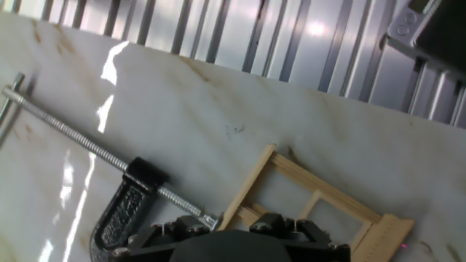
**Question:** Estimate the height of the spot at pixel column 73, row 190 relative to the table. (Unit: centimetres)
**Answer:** 0.0 centimetres.

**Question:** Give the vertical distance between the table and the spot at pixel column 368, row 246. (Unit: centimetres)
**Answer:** 1.5 centimetres.

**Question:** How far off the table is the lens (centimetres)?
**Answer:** 33.8 centimetres.

